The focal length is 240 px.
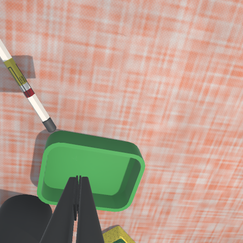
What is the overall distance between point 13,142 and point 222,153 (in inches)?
8.49

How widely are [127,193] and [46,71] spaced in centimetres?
14.6

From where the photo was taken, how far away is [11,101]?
0.200 meters

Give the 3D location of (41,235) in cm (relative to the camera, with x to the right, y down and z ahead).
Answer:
(-7.2, 10.2, 20.6)

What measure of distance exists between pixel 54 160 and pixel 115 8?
148 mm

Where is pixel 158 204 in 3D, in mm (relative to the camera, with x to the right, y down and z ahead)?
(43, 97, 280)

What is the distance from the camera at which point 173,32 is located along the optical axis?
19.9cm

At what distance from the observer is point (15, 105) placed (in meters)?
0.202

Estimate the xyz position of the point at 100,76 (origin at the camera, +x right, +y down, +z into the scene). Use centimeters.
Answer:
(-1.8, -3.9, 20.4)

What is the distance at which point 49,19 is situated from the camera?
0.178 meters

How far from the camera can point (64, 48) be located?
0.189 metres

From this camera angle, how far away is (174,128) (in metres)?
0.239

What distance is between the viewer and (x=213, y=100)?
232 mm

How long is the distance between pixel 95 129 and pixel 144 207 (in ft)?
0.392

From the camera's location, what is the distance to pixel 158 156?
251 mm

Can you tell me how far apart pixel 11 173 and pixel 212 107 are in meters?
0.210

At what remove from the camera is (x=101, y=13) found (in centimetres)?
18.3
